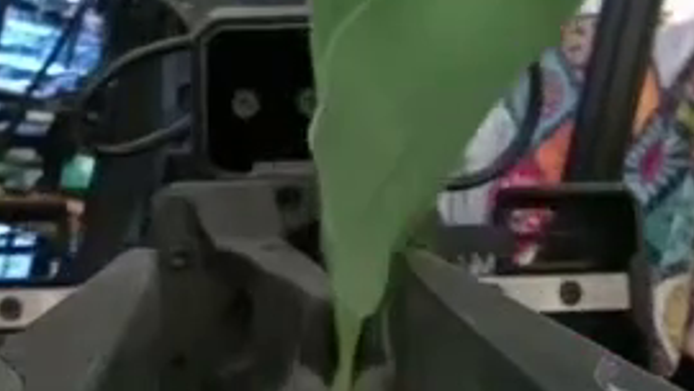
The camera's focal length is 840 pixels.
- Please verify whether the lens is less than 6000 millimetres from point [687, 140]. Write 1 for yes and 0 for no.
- 1
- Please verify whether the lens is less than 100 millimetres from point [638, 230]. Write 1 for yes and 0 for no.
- 0
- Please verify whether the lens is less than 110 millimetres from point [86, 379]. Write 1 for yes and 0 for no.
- 1
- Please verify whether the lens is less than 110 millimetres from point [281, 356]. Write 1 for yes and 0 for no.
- 0
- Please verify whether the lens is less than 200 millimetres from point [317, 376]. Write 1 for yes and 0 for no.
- 1
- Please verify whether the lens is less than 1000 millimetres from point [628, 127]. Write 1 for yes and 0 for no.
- 1
